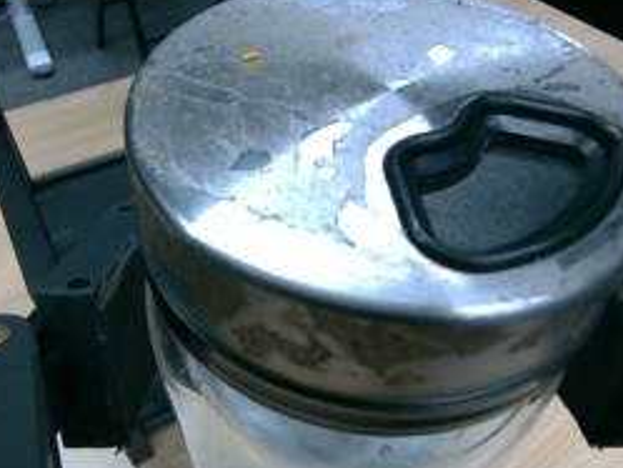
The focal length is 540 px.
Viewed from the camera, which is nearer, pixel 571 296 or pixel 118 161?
pixel 571 296

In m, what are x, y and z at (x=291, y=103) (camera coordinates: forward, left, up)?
(0.068, 0.003, 0.017)

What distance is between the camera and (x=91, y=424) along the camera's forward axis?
78 millimetres

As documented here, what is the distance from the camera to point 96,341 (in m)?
0.074

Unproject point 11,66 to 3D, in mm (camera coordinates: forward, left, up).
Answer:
(1665, 949, 530)

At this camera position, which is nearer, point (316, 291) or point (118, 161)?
point (316, 291)

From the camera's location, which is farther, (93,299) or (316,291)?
(93,299)

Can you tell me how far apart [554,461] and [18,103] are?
1672mm

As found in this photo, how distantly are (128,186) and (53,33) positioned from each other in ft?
5.845

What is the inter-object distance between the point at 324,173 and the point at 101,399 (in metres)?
0.047

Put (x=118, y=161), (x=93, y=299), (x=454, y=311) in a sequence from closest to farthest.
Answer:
(x=454, y=311), (x=93, y=299), (x=118, y=161)

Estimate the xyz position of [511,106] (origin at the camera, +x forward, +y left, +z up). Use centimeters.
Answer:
(6.9, -2.5, 1.6)

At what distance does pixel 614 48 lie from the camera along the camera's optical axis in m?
0.532

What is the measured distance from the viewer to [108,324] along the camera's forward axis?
0.075 m

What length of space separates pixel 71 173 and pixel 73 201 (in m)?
0.029

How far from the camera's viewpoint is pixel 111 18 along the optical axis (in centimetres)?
190.6

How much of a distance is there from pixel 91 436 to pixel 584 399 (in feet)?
0.247

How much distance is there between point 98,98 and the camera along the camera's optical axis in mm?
436

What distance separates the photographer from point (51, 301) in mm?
74

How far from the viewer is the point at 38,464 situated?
5.2 cm

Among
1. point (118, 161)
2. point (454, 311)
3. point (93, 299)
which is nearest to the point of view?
point (454, 311)

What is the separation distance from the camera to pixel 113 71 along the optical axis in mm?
1665
